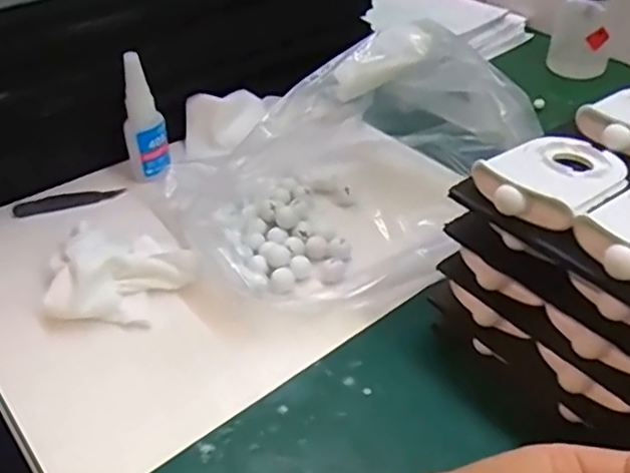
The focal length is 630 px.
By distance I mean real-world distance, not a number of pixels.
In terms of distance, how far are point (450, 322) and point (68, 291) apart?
0.245 meters

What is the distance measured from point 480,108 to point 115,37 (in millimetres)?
278

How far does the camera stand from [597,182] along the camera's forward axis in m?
0.331

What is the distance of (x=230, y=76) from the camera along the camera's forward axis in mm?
597

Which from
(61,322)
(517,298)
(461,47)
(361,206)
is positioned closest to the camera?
(517,298)

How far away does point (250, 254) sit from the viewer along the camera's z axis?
446 millimetres

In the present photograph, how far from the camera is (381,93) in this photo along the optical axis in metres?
0.566

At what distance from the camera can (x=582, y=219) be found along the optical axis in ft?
0.980

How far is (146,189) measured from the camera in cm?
52.3

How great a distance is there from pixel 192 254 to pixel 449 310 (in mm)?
174

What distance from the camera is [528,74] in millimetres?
728

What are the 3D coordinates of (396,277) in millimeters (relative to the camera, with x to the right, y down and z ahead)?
(53, 27, 414)

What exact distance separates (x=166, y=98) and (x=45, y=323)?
22.5 cm

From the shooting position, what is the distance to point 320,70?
1.441 ft

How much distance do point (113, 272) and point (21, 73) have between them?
0.157 metres

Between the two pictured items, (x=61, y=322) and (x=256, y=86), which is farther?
(x=256, y=86)

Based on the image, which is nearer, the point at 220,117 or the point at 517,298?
the point at 517,298

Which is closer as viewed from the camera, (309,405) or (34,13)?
(309,405)

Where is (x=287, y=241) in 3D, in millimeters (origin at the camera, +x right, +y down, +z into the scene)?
(-20, 3, 459)

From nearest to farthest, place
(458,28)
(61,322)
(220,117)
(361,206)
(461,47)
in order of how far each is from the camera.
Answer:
(61,322) → (461,47) → (361,206) → (220,117) → (458,28)

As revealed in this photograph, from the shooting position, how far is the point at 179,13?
51.8 cm

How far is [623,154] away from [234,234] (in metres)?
0.250

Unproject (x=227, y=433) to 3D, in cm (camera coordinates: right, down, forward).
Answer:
(-4.8, 10.9, 35.0)
